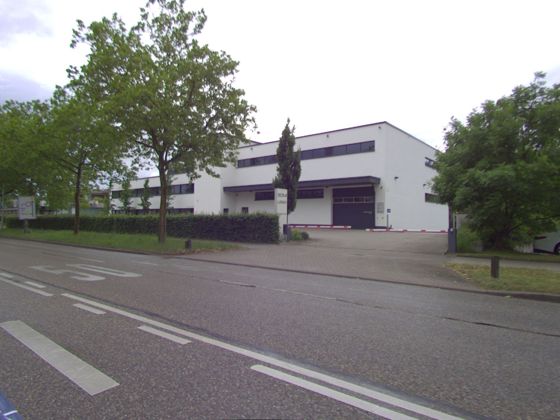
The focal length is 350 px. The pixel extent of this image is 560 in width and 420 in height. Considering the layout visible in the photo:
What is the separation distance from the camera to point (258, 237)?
2005 cm

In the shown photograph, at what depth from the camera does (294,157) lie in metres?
23.4

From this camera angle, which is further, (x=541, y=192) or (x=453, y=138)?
(x=453, y=138)

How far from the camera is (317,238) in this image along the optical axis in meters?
24.0

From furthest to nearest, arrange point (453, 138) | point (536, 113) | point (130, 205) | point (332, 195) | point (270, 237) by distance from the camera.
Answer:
point (130, 205), point (332, 195), point (270, 237), point (453, 138), point (536, 113)

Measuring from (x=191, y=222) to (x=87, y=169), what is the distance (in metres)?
11.3

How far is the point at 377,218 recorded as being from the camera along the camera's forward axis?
30.8m

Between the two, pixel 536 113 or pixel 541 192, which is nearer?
pixel 541 192

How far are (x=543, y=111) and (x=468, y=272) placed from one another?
7.05m

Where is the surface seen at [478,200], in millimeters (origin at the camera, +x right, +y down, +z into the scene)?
(7766, -352, 14221)

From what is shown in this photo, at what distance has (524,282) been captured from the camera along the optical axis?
8.41 m

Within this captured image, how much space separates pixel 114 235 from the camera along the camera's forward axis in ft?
80.3

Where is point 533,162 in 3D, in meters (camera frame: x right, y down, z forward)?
(8.60, -1.56, 12.44)

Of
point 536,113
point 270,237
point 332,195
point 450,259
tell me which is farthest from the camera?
point 332,195

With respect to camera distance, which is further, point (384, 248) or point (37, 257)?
point (384, 248)

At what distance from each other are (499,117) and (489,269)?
22.1ft

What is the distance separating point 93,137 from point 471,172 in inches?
762

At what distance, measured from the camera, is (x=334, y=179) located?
1318 inches

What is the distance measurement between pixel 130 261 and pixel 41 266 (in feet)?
10.0

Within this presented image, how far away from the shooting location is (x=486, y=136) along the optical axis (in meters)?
14.8

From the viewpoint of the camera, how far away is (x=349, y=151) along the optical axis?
32630mm

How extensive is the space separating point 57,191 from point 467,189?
35.4m

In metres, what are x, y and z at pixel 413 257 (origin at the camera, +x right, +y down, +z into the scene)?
(5.09, 1.78, 13.78)
